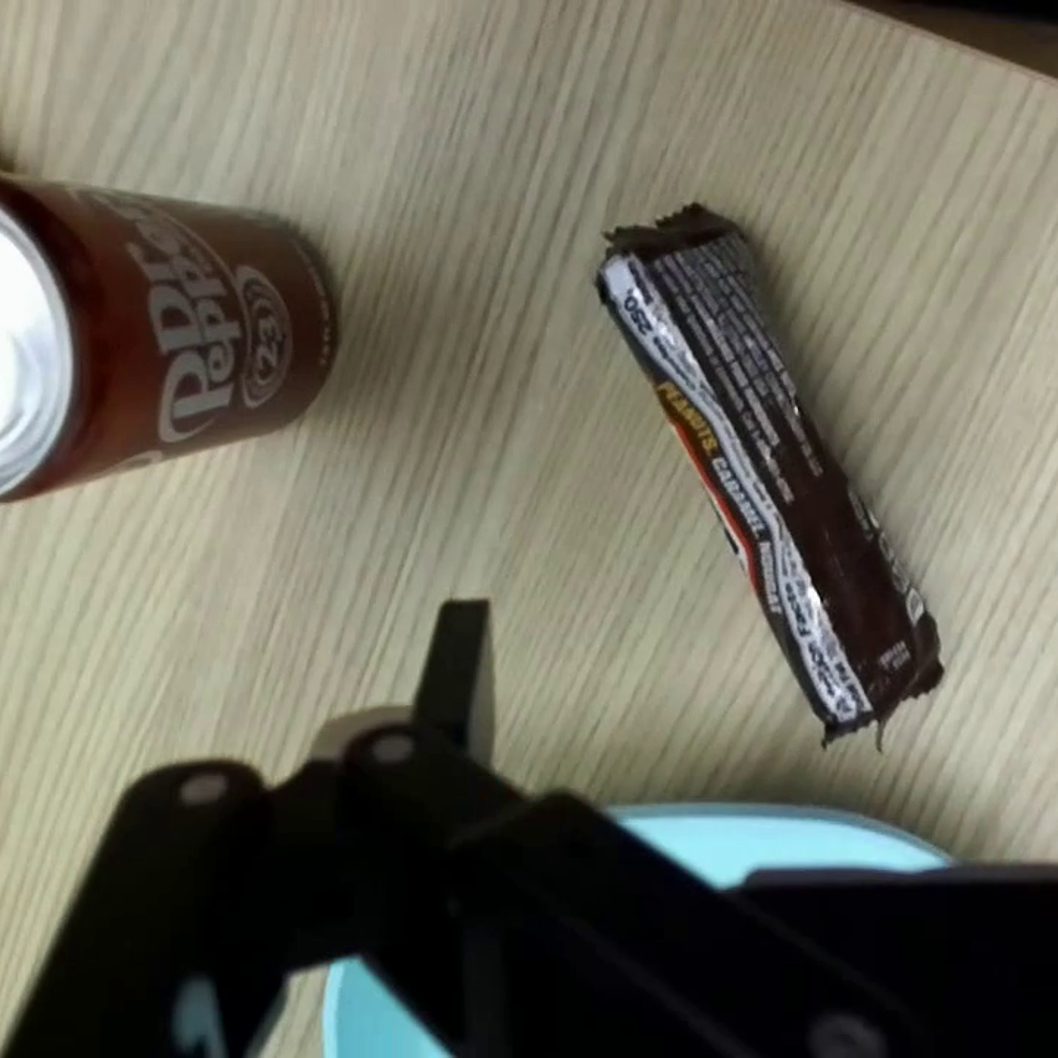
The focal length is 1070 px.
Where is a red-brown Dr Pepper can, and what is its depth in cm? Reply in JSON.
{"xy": [58, 332], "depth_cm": 17.3}
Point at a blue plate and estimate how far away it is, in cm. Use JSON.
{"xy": [723, 839], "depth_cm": 26.2}
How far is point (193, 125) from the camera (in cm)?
26.8
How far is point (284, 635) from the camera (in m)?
0.292
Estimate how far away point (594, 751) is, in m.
0.281
